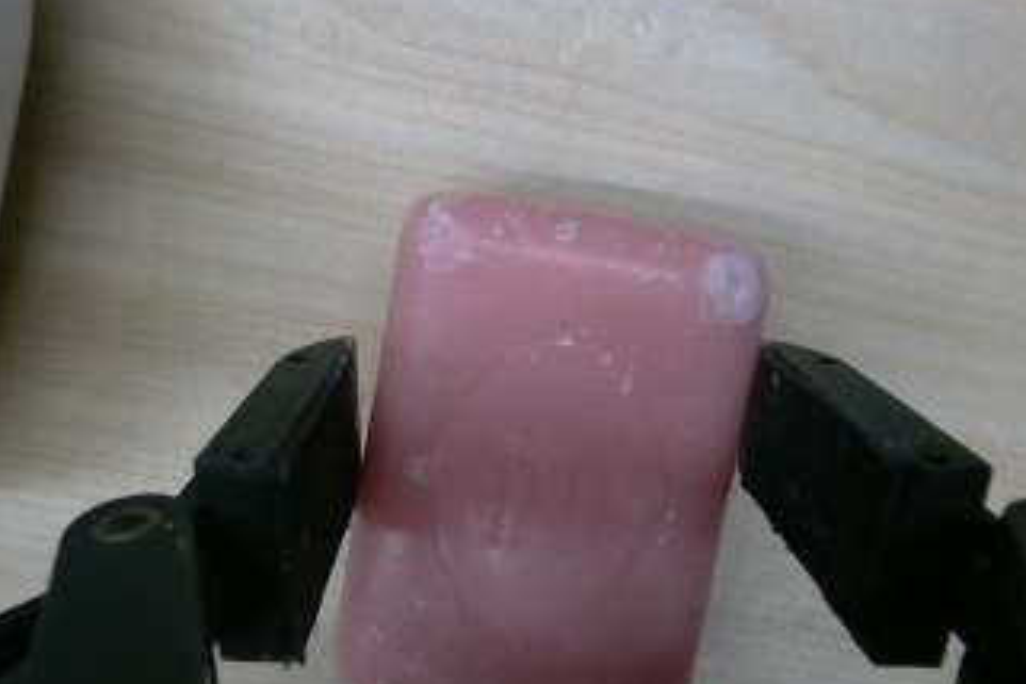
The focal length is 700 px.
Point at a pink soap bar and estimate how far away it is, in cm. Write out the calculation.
Position in the image: (573, 334)
Endpoints: (369, 440), (722, 502)
Span in pixels = √((722 − 369)² + (502 − 440)²) = 358 px
Physical span ≈ 4.4 cm
Distance = focal length × physical span / span in pixels = 700 × 4.4 / 358 = 8.6 cm
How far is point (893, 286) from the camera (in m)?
0.122
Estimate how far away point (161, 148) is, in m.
0.125
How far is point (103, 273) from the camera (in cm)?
12.7
